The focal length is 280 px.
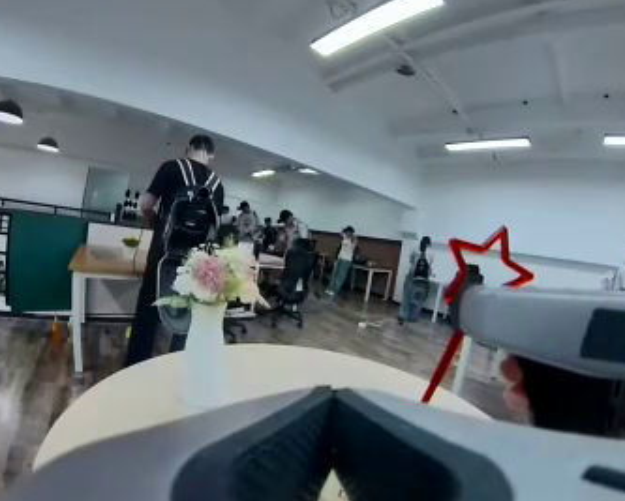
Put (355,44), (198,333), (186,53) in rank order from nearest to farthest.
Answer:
(198,333), (186,53), (355,44)

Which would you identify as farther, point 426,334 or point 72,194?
point 72,194

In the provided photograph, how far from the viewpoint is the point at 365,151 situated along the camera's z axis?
4264mm

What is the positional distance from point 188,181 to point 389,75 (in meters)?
3.029

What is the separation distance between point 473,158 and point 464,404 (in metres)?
4.914

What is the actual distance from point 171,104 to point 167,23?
0.880 m

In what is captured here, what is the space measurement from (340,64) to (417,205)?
3.096 metres

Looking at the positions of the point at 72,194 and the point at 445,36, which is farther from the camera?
the point at 72,194

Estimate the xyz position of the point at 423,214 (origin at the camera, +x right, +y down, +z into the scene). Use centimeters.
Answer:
(216.9, -70.4, 526.3)

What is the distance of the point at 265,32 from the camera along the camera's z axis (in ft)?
9.608

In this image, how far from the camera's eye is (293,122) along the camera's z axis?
3.424 m

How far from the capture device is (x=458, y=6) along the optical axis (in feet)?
6.438

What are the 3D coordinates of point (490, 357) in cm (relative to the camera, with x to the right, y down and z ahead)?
(222.8, 136.9, 304.8)

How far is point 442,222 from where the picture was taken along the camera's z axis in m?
4.974

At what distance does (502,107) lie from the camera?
10.438 ft

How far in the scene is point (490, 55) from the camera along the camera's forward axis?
2.363 m

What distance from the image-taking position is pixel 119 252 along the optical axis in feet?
6.956

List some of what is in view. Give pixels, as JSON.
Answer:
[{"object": "red outline star", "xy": [500, 265]}]
